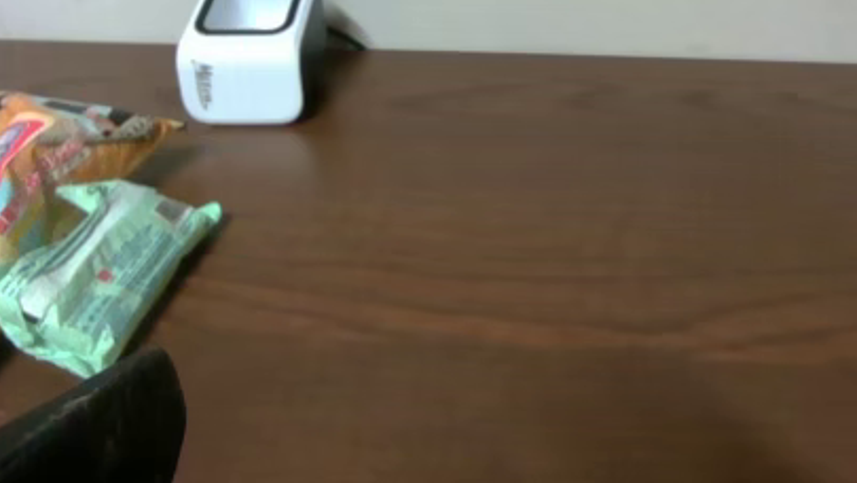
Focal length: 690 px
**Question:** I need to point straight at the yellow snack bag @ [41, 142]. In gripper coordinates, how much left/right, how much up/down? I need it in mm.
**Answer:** Left: 257 millimeters; down: 72 millimeters.

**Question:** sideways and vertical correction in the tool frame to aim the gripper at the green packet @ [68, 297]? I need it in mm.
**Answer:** Left: 200 millimeters; down: 109 millimeters.

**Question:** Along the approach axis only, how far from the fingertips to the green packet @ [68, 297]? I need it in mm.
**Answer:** About 174 millimeters.

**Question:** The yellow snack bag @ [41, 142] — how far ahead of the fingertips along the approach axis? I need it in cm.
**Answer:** About 26.0 centimeters.

